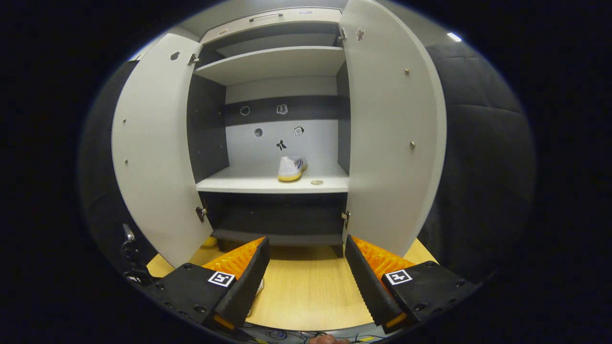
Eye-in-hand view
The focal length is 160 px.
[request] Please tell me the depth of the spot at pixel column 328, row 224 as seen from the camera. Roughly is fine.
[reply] The depth is 527 mm.
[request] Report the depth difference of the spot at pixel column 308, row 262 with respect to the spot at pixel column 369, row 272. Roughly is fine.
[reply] 393 mm farther.
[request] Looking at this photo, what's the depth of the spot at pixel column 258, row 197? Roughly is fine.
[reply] Roughly 702 mm.
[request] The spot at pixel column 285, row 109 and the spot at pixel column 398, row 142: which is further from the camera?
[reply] That's the spot at pixel column 285, row 109.
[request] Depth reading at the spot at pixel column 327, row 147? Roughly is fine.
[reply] The camera is 621 mm from the spot at pixel column 327, row 147.
